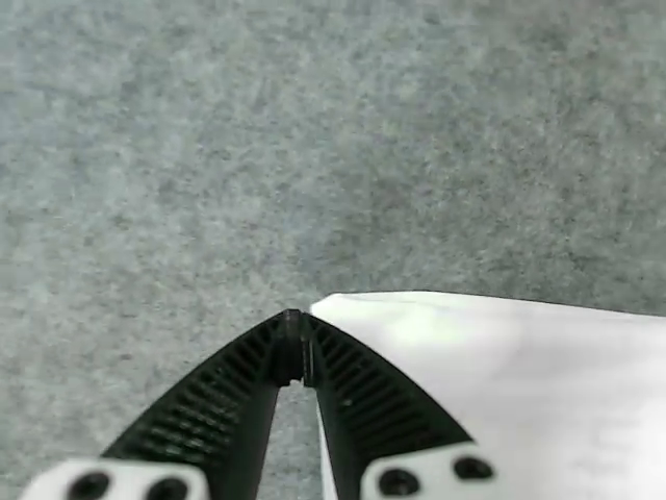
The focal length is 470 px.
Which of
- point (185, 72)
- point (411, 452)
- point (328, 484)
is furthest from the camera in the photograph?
point (328, 484)

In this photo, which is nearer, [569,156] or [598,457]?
[569,156]

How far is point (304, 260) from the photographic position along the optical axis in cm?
14.5

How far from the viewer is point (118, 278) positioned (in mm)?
144

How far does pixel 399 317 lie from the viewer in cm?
14.6

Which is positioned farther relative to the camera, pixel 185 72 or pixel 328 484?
pixel 328 484

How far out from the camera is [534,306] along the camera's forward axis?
15.1 centimetres

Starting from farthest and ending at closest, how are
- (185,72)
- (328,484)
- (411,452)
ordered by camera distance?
(328,484)
(185,72)
(411,452)

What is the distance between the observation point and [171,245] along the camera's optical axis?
0.143 m

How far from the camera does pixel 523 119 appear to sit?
0.461 feet

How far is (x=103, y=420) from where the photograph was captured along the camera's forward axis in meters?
0.152

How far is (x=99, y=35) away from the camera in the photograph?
132 millimetres

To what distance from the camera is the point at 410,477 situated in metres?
0.074

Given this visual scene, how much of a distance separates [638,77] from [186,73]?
0.434 feet

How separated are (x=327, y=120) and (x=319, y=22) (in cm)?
2.7

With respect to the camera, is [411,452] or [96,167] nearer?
[411,452]

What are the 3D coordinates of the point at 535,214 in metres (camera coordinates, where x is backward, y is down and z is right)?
(-0.146, -0.010, 0.066)

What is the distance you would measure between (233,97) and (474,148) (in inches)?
2.84

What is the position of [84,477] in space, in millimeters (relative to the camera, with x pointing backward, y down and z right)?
(-72, 35, -36)

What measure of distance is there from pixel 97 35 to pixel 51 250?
6.3 centimetres

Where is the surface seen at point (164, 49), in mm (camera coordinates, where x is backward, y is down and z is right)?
(-133, -55, -44)

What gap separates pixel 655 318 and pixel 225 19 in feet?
0.532

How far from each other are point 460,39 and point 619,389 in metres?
0.128
